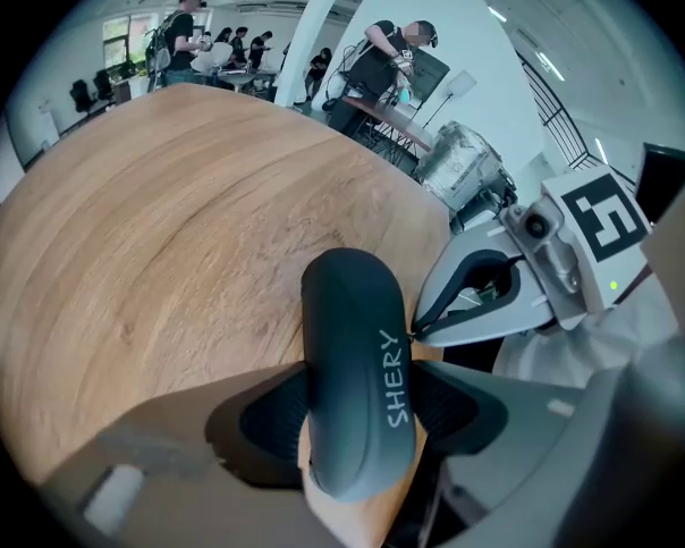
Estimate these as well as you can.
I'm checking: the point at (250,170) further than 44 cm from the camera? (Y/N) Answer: N
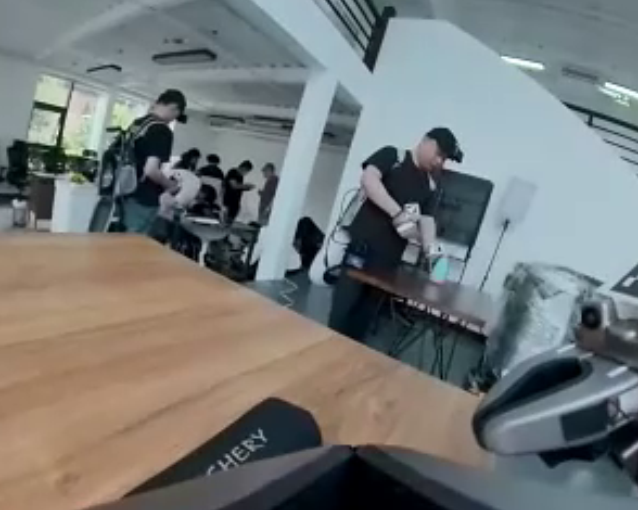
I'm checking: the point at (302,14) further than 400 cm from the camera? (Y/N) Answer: N
